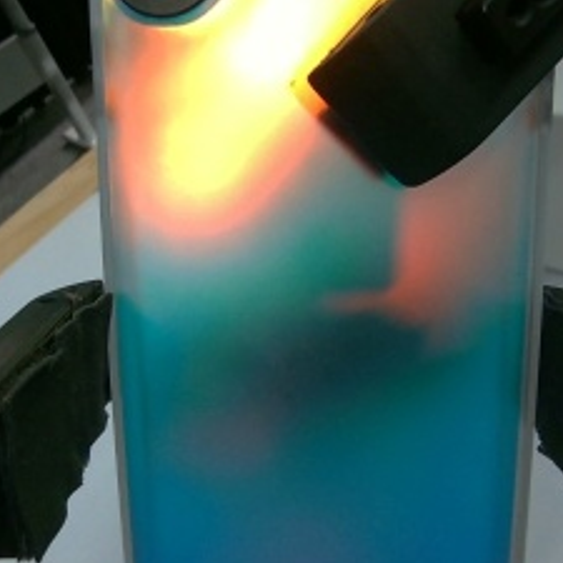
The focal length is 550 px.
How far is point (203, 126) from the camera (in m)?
0.082
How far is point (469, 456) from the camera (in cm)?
8.5
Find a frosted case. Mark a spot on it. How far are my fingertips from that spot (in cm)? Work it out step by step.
Where the fingertips would meet: pixel (311, 334), depth ≈ 11.4 cm
Frosted case: pixel (324, 374), depth ≈ 8.4 cm
Ahead = object depth − fingertip depth = 8.4 − 11.4 = -3.0 cm
Right of the fingertips ≈ 0.0 cm
Down from the fingertips ≈ 0.4 cm
Total distance = √(ahead² + right² + down²) = √((-3.0)² + 0.0² + 0.4²) = 3.0 cm
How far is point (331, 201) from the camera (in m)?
0.082
